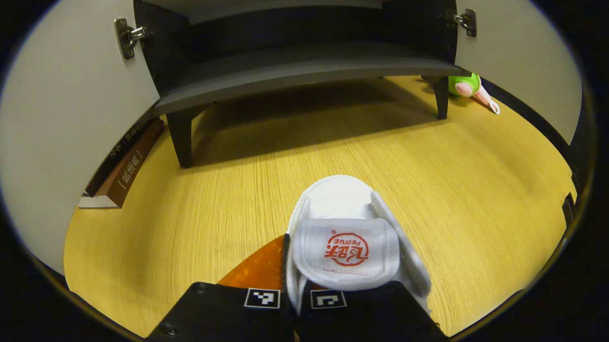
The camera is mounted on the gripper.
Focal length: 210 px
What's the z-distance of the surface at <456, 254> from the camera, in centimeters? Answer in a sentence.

Along the camera's viewing axis, the surface at <456, 254> is 13.9 cm out.

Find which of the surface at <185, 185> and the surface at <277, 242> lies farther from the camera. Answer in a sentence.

Given the surface at <185, 185> and the surface at <277, 242>, the farther one from the lens is the surface at <185, 185>.

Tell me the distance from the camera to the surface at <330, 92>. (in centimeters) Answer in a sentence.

The estimated depth of the surface at <330, 92> from the camera is 40.8 cm.

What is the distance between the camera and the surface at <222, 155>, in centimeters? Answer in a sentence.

The distance between the lens and the surface at <222, 155> is 28.9 cm.

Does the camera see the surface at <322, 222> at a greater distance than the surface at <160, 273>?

Nope

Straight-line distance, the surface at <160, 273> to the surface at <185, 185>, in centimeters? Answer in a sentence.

A straight line from the surface at <160, 273> to the surface at <185, 185> would be 14.5 cm long.

